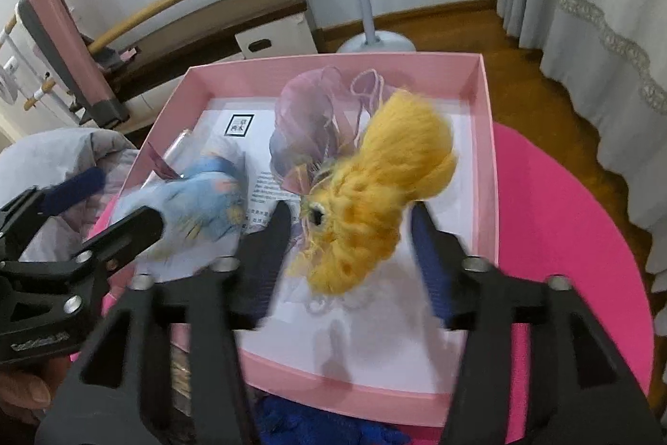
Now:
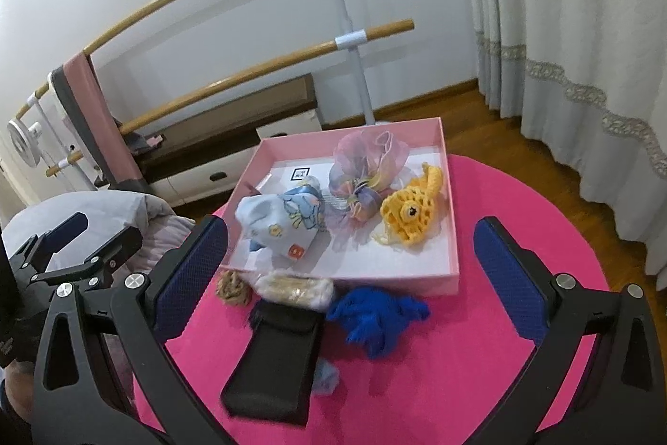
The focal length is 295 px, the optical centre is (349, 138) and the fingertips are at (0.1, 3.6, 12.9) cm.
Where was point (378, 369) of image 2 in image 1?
out of view
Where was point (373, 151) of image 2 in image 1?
[347, 105]
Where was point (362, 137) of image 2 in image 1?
[323, 80]
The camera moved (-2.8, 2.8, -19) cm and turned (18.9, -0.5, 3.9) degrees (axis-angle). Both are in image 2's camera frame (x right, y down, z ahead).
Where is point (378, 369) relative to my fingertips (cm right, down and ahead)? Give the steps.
Same point in image 1: out of view, so can't triangulate
Estimated depth ~ 20.9 cm
Right of the camera ~ 2.6 cm
Down from the camera ~ 21.2 cm
Offset = (right, down, depth) - fingertips = (2.6, 21.2, 20.9) - (0.1, 3.6, 12.9) = (2.5, 17.6, 8.0) cm
If I closed now, would that point be between the fingertips? no
